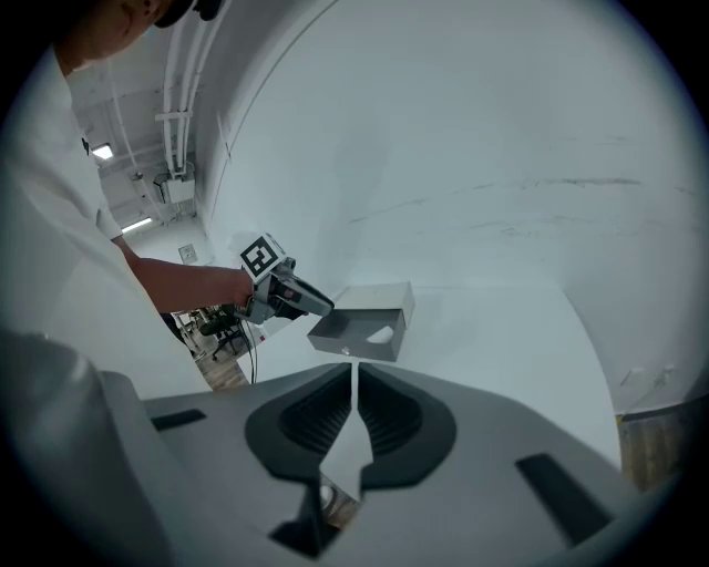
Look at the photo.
From the camera, how far is pixel [409, 359]? Measure in meters.
Answer:
0.305 meters
Checking: how far is pixel [293, 328] from my camera right now? Measure in meters.
Answer:
0.530 meters
Estimate how far from the lens the box at pixel [352, 327] is. Measure in meters.
Answer:
0.438 meters
What is the depth value of pixel [253, 216]? Measure in meters.
Answer:
1.065 meters
